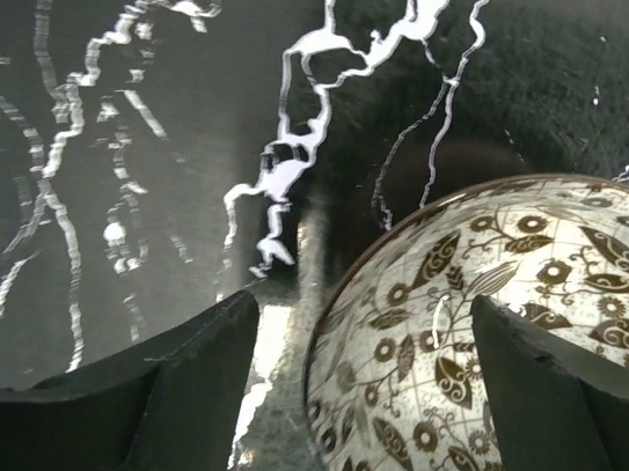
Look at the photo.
Q: Estimate how far from the lens the grey-and-white leaf-patterned bowl seen at x=604, y=264 is.
A. 0.446 m B. 0.304 m C. 0.207 m D. 0.141 m
A: D
Q: Do I correct left or right to get aligned with the grey-and-white leaf-patterned bowl seen at x=604, y=264?
A. left B. right
A: B
